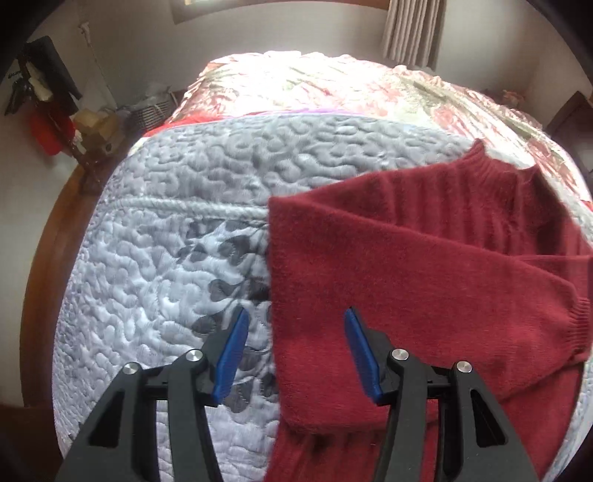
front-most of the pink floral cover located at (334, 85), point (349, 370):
point (349, 370)
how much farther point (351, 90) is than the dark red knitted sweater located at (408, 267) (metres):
0.476
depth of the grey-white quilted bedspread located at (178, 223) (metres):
0.202
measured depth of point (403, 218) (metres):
0.176
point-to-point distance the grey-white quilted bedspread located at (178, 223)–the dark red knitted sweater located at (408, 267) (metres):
0.211
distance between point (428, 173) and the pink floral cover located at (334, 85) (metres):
0.701
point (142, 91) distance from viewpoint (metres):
1.184
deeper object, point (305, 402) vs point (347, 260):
point (347, 260)
